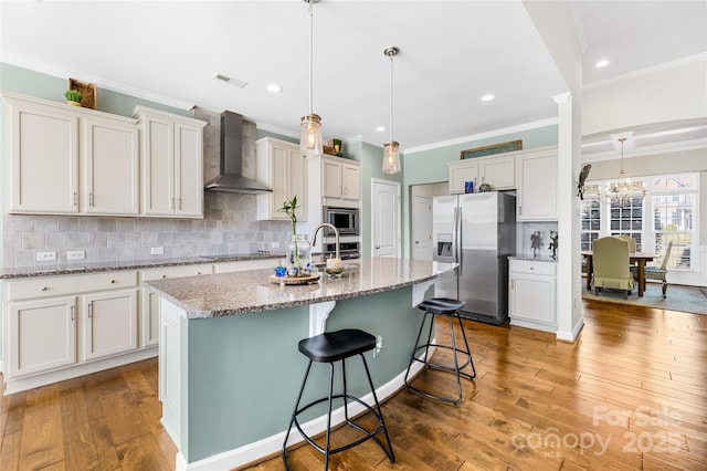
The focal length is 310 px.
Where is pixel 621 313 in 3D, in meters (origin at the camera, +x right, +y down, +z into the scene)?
(3.99, 1.16, 4.63)

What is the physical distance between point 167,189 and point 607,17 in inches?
182

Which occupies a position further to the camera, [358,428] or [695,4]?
[695,4]

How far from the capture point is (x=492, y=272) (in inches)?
161

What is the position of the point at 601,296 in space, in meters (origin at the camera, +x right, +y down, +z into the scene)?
(4.54, 1.12, 5.70)

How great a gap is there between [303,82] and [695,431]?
3988mm

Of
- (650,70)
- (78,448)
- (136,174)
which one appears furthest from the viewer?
(650,70)

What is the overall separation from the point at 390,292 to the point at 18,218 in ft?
10.7

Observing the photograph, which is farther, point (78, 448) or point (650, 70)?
point (650, 70)

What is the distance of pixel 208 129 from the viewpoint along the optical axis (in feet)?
12.7

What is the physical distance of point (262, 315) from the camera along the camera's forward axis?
169cm

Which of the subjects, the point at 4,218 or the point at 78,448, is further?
the point at 4,218

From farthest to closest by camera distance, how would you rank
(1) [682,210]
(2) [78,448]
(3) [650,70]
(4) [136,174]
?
(1) [682,210]
(3) [650,70]
(4) [136,174]
(2) [78,448]

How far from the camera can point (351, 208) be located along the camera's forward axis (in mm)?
4934

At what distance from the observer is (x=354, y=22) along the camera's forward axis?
2.21 meters

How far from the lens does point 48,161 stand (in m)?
2.63

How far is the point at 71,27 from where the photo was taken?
7.58 ft

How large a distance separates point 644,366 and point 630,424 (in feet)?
4.04

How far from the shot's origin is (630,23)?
9.63ft

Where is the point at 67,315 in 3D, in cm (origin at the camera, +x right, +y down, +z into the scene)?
(-234, 66, 255)

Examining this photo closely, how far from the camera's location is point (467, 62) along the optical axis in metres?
2.71

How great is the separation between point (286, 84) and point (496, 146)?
317 cm

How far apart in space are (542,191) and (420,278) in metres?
2.91
